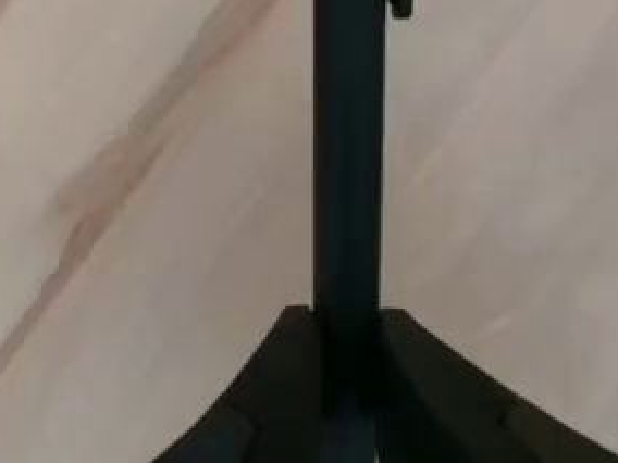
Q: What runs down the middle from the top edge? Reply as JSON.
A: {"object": "long dark bar"}
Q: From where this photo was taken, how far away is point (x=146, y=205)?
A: Point (x=146, y=205) sits about 16.2 cm away.
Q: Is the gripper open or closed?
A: The gripper looks closed, with its fingertips drawn together.
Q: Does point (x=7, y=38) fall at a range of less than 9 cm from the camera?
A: No.
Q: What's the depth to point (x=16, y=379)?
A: Estimated at 16.4 cm.
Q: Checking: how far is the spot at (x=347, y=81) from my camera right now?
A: I'd say 9.2 cm.
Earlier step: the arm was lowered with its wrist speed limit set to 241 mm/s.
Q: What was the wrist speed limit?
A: 241 mm/s
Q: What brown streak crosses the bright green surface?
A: The surface is pale beige, not green; the streak is a marble-like vein.
